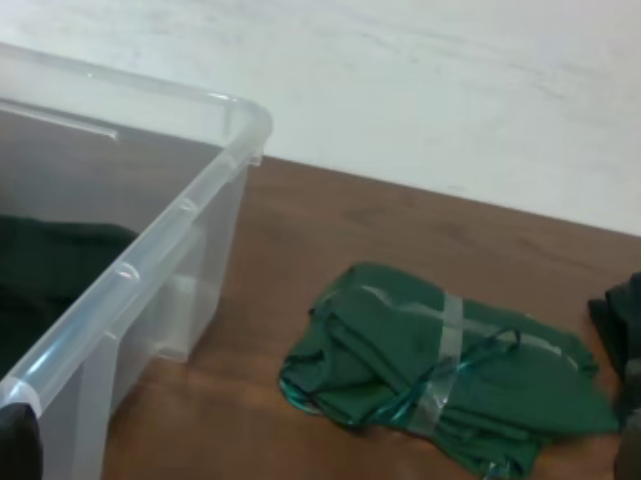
What depth would a depth sensor at the camera report for pixel (17, 141)? No need to be exact. -> 15 inches
How far are pixel (269, 349) and pixel (389, 443) from each other? No need to be exact. -> 4 inches
Pixel (269, 349) — depth? No need to be exact. -> 15 inches
quick q: pixel (436, 47) under 9.7 inches from the cam? -> no
What depth does the camera see pixel (389, 443) at? No need to be exact. -> 13 inches
How much distance separates the camera from pixel (293, 94)? No need to be exact. -> 23 inches
